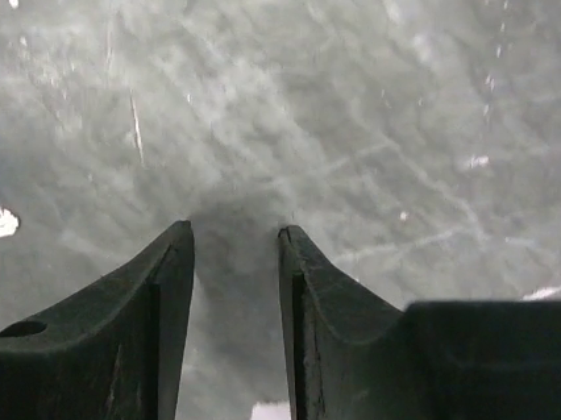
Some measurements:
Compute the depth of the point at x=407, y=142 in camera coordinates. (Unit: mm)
146 millimeters or so.

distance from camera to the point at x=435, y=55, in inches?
It's roughly 5.4 inches from the lens.

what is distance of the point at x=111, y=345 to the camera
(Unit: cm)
That's 6.8 centimeters.

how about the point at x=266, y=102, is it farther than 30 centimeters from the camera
no

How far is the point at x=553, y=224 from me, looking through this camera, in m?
The camera is 0.156 meters from the point at x=553, y=224.

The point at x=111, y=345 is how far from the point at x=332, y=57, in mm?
Close to 98 millimeters.

